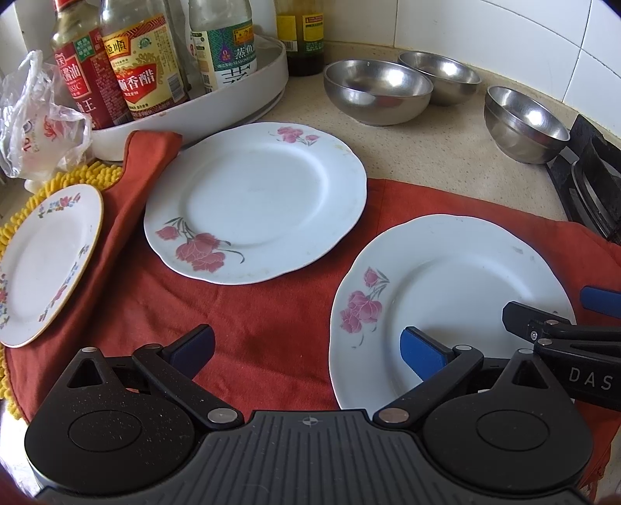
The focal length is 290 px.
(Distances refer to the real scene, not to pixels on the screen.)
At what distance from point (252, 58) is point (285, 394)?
0.971 feet

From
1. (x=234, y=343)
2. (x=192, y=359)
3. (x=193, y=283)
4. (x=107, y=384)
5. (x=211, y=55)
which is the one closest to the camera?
(x=107, y=384)

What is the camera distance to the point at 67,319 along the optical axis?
0.150 meters

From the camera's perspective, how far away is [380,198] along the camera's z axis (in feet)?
0.712

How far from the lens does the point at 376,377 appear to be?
0.452 ft

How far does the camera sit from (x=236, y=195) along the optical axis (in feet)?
0.727

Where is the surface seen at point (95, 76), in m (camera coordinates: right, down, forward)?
(-0.206, -0.179, 0.178)

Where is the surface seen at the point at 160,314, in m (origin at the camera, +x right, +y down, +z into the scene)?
(-0.099, 0.035, 0.173)

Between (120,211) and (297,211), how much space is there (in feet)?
0.468

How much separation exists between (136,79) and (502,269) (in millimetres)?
338

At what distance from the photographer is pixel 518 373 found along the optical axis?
0.070m

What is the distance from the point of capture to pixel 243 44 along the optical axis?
21.5 cm

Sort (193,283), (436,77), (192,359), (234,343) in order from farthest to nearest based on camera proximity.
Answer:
(436,77), (193,283), (234,343), (192,359)

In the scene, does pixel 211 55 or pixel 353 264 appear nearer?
pixel 353 264

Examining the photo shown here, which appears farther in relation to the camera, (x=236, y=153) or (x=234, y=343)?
(x=236, y=153)

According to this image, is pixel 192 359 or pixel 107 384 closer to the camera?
pixel 107 384

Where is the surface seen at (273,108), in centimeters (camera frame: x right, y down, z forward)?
(-4.2, -18.6, 31.5)

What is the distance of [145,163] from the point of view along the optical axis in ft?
0.713

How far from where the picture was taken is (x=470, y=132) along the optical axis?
28.7 cm

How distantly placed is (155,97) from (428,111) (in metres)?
0.315

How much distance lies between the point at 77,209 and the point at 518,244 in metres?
0.381

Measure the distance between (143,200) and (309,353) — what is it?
0.172m

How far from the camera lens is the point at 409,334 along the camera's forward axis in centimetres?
13.3
